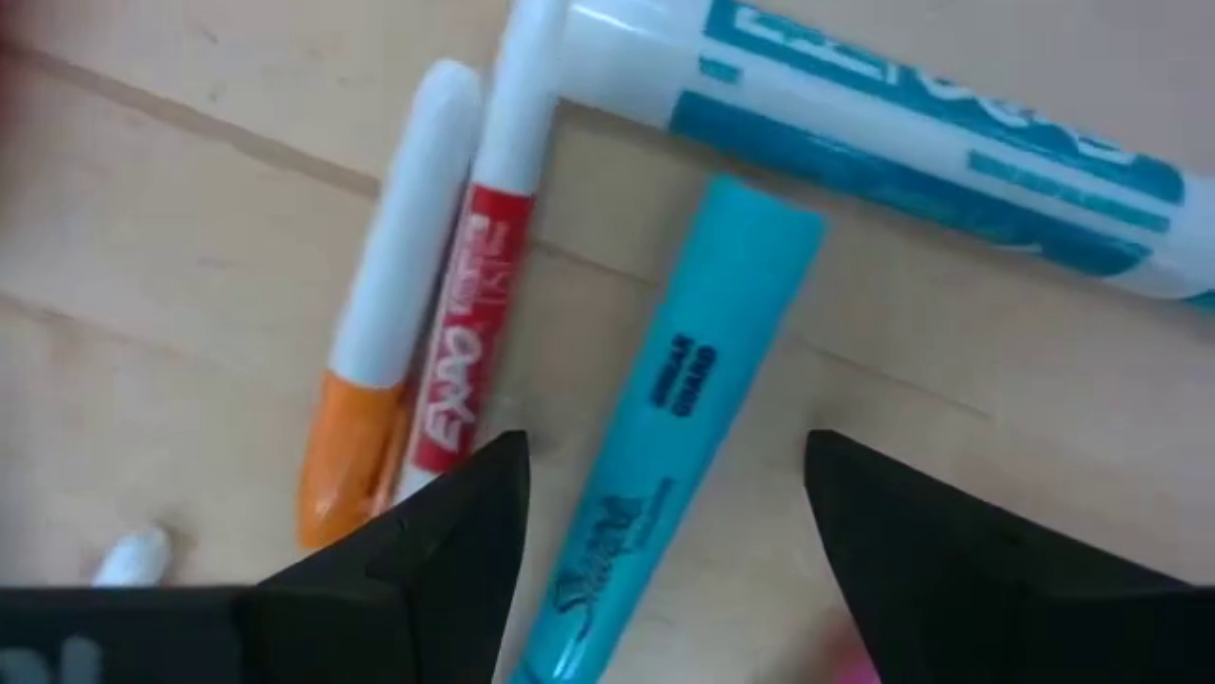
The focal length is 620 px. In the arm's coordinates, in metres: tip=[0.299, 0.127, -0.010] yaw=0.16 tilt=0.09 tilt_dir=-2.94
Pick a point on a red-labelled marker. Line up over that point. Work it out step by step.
Red-labelled marker: at (475, 285)
Going straight down, the gripper lands at: (668, 450)
Error right in the image ≈ -0.031 m
Error up in the image ≈ 0.030 m
Image right, in the arm's axes = (cos(yaw), sin(yaw)) = (cos(0.16), sin(0.16)) = (0.987, 0.159)
Image up, in the arm's axes = (-sin(yaw), cos(yaw)) = (-0.159, 0.987)
Move = error right × image right + error up × image up = -0.031 × (0.987, 0.159) + 0.030 × (-0.159, 0.987) = (-0.035, 0.025) m
Goal = tip + move = (0.299, 0.127) + (-0.035, 0.025) = (0.264, 0.152) m
Length of the move = √((-0.035)² + 0.025²) = 0.043 m
Lined up before the move (within 0.02 m)? 0.043 ≥ 0.02, so no
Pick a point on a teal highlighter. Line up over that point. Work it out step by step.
Teal highlighter: at (654, 453)
Going straight down, the gripper lands at: (668, 450)
Error right in the image ≈ -0.002 m
Error up in the image ≈ 0.007 m
Image right, in the arm's axes = (cos(yaw), sin(yaw)) = (cos(0.16), sin(0.16)) = (0.987, 0.159)
Image up, in the arm's axes = (-sin(yaw), cos(yaw)) = (-0.159, 0.987)
Move = error right × image right + error up × image up = -0.002 × (0.987, 0.159) + 0.007 × (-0.159, 0.987) = (-0.003, 0.007) m
Goal = tip + move = (0.299, 0.127) + (-0.003, 0.007) = (0.296, 0.134) m
Length of the move = √((-0.003)² + 0.007²) = 0.008 m
Lined up before the move (within 0.02 m)? 0.008 < 0.02, so yes
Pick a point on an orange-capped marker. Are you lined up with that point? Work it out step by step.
Orange-capped marker: at (380, 325)
Going straight down, the gripper lands at: (668, 450)
Error right in the image ≈ -0.046 m
Error up in the image ≈ 0.024 m
Image right, in the arm's axes = (cos(yaw), sin(yaw)) = (cos(0.16), sin(0.16)) = (0.987, 0.159)
Image up, in the arm's axes = (-sin(yaw), cos(yaw)) = (-0.159, 0.987)
Move = error right × image right + error up × image up = -0.046 × (0.987, 0.159) + 0.024 × (-0.159, 0.987) = (-0.049, 0.016) m
Goal = tip + move = (0.299, 0.127) + (-0.049, 0.016) = (0.250, 0.143) m
Length of the move = √((-0.049)² + 0.016²) = 0.052 m
Lined up (within 0.02 m)? 0.052 ≥ 0.02, so no
